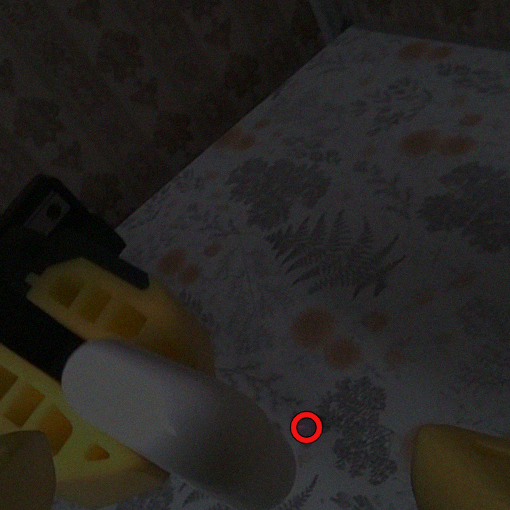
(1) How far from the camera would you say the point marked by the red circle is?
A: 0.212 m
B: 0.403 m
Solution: B: 0.403 m
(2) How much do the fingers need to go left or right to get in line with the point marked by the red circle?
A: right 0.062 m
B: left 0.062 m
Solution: A: right 0.062 m
